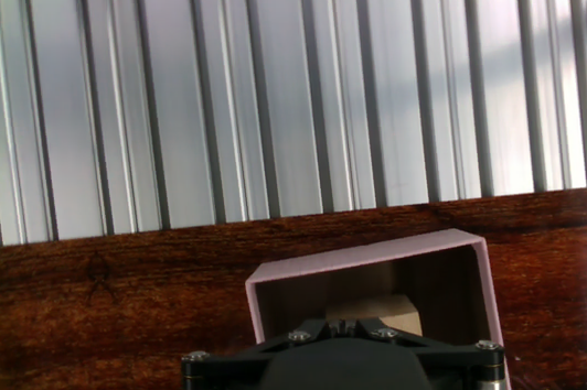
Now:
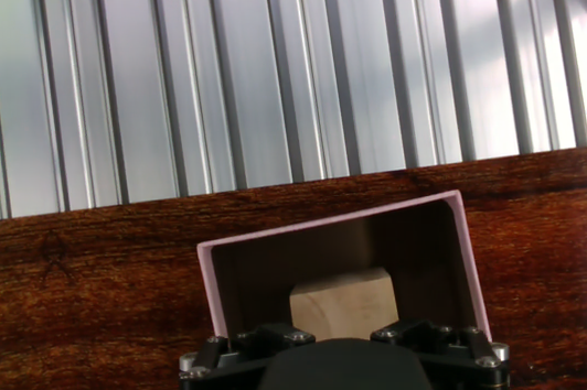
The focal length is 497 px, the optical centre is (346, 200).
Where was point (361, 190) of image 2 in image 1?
[386, 221]
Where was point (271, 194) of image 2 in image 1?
[303, 223]
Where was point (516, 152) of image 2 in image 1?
[531, 190]
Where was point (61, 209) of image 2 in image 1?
[106, 233]
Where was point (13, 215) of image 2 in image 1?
[59, 234]
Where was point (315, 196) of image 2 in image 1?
[343, 226]
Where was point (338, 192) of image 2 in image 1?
[365, 222]
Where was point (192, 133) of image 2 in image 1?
[230, 164]
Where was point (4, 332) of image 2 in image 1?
[52, 346]
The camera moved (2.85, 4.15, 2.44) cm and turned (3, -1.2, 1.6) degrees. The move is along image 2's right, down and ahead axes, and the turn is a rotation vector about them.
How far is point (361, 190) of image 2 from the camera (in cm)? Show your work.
In image 1: (386, 221)
Lens distortion: small
Corrected for the turn = (386, 221) rotated by (-3, 1.2, -1.6) degrees = (398, 246)
Parallax in y = 246 - 190 = 56 px
Pixels from centre = 246 - 200 = 46 px
Depth = (focal length · move down - pixels from centre · move ahead) / parallax = (497 · 4.15 - 46 · 2.44) / 56 = (2062.55 - 112.24) / 56 = 1950.31 / 56 = 34.8 cm
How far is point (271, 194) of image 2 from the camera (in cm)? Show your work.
In image 1: (303, 223)
Lens distortion: small
Corrected for the turn = (303, 223) rotated by (-3, 1.2, -1.6) degrees = (314, 250)
Parallax in y = 250 - 194 = 56 px
Pixels from centre = 250 - 200 = 50 px
Depth = (focal length · move down - pixels from centre · move ahead) / parallax = (497 · 4.15 - 50 · 2.44) / 56 = (2062.55 - 122) / 56 = 1940.55 / 56 = 34.7 cm
